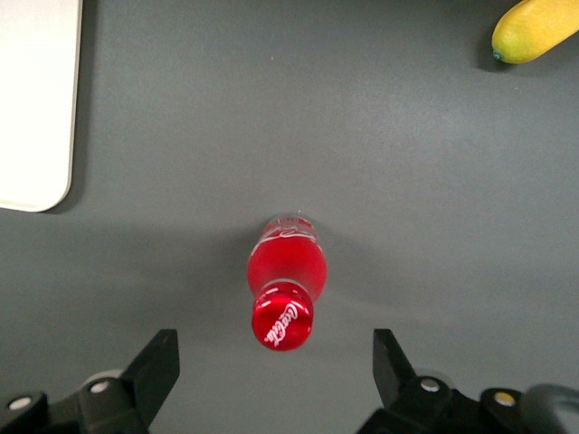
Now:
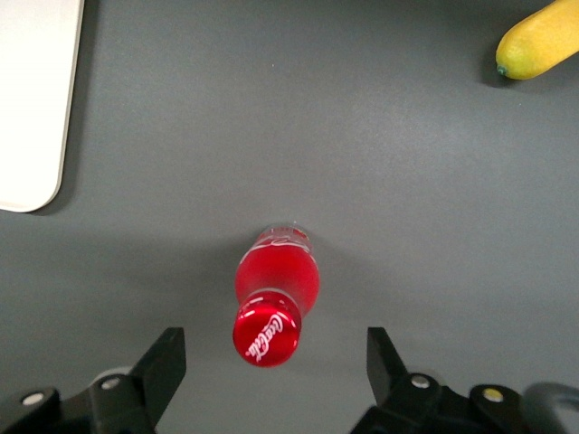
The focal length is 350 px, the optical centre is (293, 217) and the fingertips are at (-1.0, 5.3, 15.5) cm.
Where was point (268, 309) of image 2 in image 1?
[283, 298]
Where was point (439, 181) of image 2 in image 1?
[438, 166]
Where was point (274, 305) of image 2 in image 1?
[288, 294]
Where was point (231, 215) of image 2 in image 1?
[237, 207]
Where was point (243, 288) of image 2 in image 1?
[257, 279]
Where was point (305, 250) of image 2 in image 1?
[312, 239]
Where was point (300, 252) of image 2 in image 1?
[308, 243]
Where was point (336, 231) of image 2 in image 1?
[340, 219]
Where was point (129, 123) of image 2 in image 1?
[134, 120]
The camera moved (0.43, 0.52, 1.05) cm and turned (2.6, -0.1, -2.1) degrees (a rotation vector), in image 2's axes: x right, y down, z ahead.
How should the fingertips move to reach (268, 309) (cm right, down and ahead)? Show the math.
Match in image 1: (283, 298)
Lens distortion: small
Without the rotation = (283, 298) rotated by (-2.6, 0.1, 2.1) degrees = (280, 314)
Shift in x = 280 - 268 = 12 px
Pixels from centre = 280 - 293 = -13 px
Depth = (focal length · move right - pixels from centre · move ahead) / shift = (350 · 0.43 - (-13) · 1.05) / 12 = (150.5 - (-13.65)) / 12 = 164.15 / 12 = 13.7 cm
Right of the camera = (x - centre x) · depth / focal length = (268 - 293) · 13.7 / 350 = -1.0 cm
Down from the camera = (y - centre y) · depth / focal length = (309 - 217) · 13.7 / 350 = 3.6 cm
Offset = (right, down, depth) - fingertips = (-1.0, 3.6, 13.7) - (-1.0, 5.3, 15.5) = (0.0, -1.7, -1.8) cm
Between the fingers? no
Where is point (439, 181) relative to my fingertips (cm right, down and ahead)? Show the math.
Match in image 1: (438, 166)
Lens distortion: small
Without the rotation = (438, 166) rotated by (-2.6, 0.1, 2.1) degrees = (439, 187)
Shift in y = 187 - 181 = 6 px, too small to triangulate
Depth by eye ≈ 31.8 cm
Right of the camera = (x - centre x) · depth / focal length = (439 - 293) · 31.8 / 350 = 13.3 cm
Down from the camera = (y - centre y) · depth / focal length = (181 - 217) · 31.8 / 350 = -3.3 cm
Offset = (right, down, depth) - fingertips = (13.3, -3.3, 31.8) - (-1.0, 5.3, 15.5) = (14.3, -8.6, 16.3) cm
Between the fingers? no
